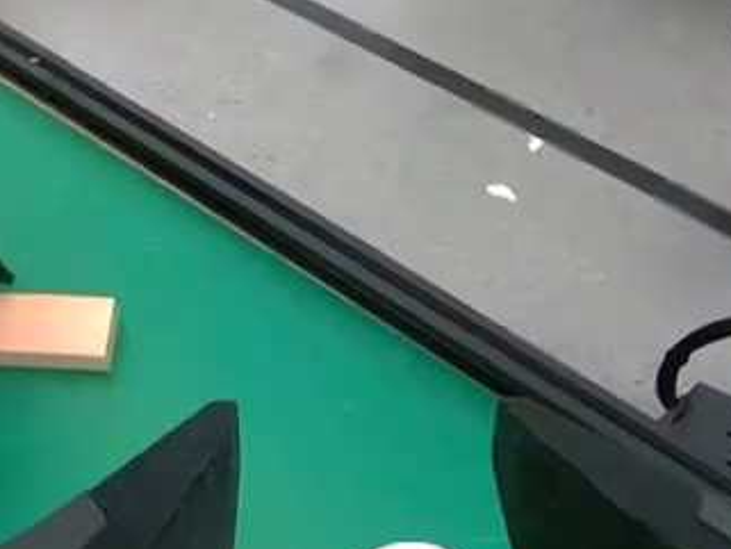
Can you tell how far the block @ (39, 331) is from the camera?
31.4 cm

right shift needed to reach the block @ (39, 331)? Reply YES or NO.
NO

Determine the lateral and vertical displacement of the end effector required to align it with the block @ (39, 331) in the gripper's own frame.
left: 11.9 cm, down: 6.6 cm

